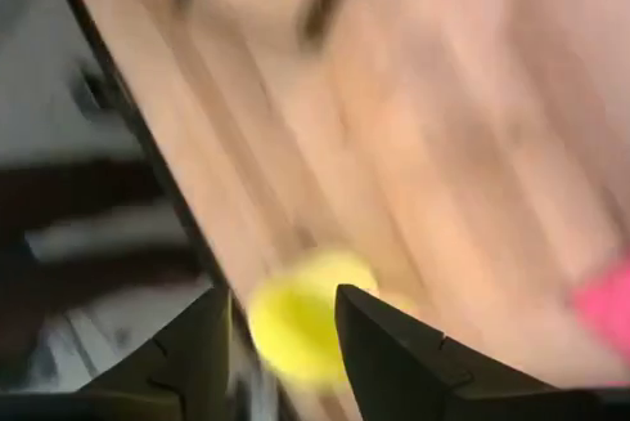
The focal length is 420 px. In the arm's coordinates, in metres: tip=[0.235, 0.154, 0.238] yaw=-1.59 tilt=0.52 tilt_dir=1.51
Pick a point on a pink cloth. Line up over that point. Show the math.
Pink cloth: pixel (620, 301)
Where the gripper would land: (437, 159)
Gap right in the picture ≈ 0.129 m
Gap up in the picture ≈ -0.086 m
Picture right, in the arm's axes = (cos(yaw), sin(yaw)) = (cos(-1.59), sin(-1.59)) = (-0.019, -1.000)
Picture up, in the arm's axes = (-sin(yaw), cos(yaw)) = (1.000, -0.019)
Move = gap right · picture right + gap up · picture up = 0.129 · (-0.019, -1.000) + (-0.086) · (1.000, -0.019) = (-0.088, -0.127) m
Goal = tip + move = (0.235, 0.154) + (-0.088, -0.127) = (0.147, 0.027) m
Distance to move = √((-0.088)² + (-0.127)²) = 0.155 m
Lined up already (within 0.02 m)? 0.155 ≥ 0.02, so no
